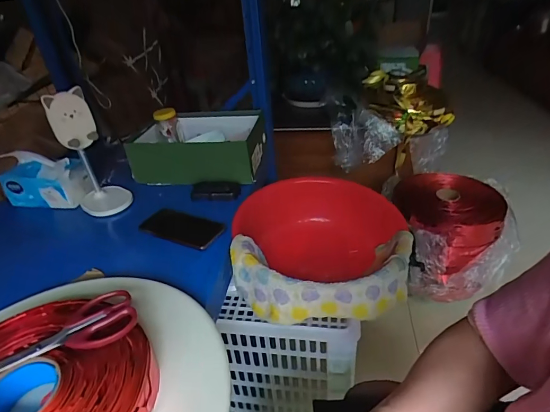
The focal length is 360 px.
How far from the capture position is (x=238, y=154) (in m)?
0.82

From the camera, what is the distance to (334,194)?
2.606ft

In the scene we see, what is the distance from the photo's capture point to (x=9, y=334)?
440 millimetres

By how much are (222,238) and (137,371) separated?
0.945ft

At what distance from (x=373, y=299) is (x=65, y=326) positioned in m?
0.43

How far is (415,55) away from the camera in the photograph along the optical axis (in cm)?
186.1

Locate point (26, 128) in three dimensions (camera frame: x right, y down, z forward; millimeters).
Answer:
(-733, -229, 1057)

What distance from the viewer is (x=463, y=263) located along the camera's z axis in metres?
1.20

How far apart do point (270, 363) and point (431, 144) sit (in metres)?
1.15

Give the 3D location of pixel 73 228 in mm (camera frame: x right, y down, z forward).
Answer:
(-463, 52, 824)

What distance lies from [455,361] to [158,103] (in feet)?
6.03

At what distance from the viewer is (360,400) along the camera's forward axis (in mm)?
554

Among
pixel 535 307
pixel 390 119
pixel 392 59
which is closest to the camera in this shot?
pixel 535 307

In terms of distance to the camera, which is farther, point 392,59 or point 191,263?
point 392,59

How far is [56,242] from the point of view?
0.84 m

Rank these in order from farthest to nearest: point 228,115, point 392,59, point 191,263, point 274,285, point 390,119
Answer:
1. point 392,59
2. point 390,119
3. point 228,115
4. point 191,263
5. point 274,285

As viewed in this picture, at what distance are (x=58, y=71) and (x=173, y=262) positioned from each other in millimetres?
801

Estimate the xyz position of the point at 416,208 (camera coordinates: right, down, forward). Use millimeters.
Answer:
(480, 8, 1214)

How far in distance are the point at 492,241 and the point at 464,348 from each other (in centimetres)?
96.9

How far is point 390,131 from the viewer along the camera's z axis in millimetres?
1378

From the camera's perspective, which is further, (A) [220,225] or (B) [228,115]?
(B) [228,115]

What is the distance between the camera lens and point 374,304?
574 millimetres

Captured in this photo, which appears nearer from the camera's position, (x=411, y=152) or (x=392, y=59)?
(x=411, y=152)
